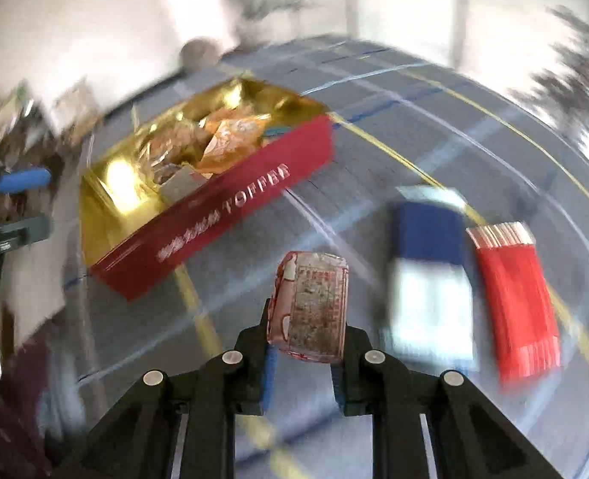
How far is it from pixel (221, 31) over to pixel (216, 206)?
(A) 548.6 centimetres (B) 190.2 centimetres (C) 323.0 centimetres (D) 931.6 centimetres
C
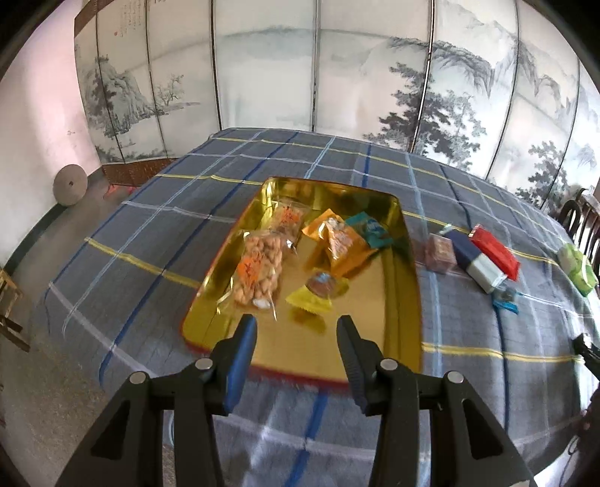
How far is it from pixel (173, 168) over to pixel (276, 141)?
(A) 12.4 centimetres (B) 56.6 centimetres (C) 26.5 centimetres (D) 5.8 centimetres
C
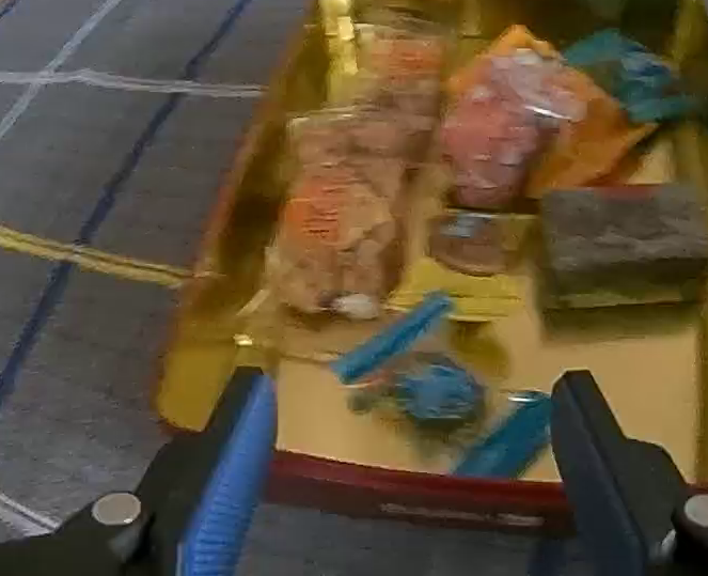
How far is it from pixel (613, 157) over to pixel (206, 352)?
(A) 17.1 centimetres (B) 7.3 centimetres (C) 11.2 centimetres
A
